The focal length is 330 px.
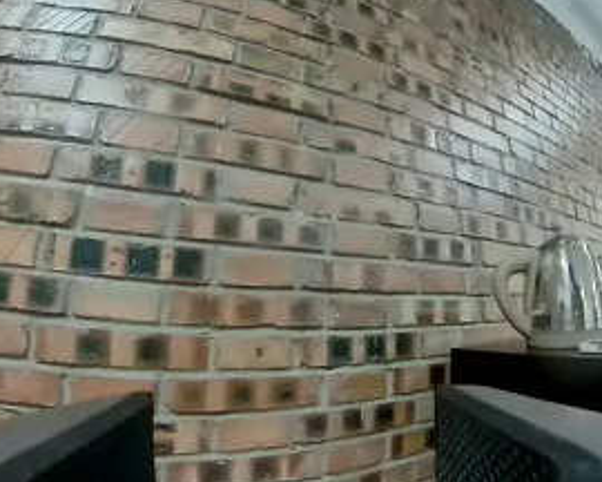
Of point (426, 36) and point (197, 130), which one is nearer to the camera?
point (197, 130)

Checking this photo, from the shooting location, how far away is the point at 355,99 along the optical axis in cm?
61.6

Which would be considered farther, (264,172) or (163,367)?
(264,172)

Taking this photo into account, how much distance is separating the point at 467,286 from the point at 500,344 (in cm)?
13.3

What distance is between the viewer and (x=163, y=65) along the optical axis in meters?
0.478

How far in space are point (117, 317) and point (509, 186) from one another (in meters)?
0.888

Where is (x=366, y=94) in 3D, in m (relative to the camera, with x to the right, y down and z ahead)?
(0.131, -0.289, 0.630)

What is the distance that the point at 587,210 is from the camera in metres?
0.972

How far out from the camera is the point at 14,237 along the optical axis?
1.181 ft

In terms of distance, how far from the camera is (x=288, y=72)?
56.7cm

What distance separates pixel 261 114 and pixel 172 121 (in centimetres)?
14.5

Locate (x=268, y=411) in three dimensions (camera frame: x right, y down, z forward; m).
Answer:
(-0.046, 0.249, 0.459)

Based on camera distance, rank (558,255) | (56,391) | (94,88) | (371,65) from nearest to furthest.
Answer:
(56,391) → (94,88) → (558,255) → (371,65)

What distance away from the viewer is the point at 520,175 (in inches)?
31.87

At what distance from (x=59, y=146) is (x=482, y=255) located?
0.808 m

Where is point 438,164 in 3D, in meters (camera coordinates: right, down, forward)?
(0.290, -0.162, 0.676)

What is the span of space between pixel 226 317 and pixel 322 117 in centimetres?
37.8

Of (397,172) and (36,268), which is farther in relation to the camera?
(397,172)

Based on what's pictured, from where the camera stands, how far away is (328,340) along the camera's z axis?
515 mm

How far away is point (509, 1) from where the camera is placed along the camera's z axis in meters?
1.048

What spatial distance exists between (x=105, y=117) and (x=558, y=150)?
1251mm

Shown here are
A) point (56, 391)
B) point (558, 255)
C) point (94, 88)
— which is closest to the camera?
point (56, 391)

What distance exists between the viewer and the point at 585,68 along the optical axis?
1283 millimetres
